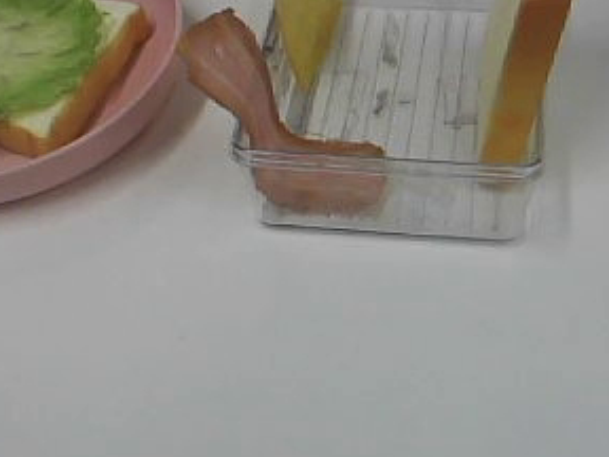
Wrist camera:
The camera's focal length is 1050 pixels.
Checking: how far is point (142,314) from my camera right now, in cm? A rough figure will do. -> 45 cm
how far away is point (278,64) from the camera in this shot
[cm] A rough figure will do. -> 52 cm
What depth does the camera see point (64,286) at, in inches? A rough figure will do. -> 18 in
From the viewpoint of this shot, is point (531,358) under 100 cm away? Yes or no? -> yes
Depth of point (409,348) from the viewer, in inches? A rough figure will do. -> 17 in
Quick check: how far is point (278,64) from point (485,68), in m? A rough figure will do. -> 0.10 m
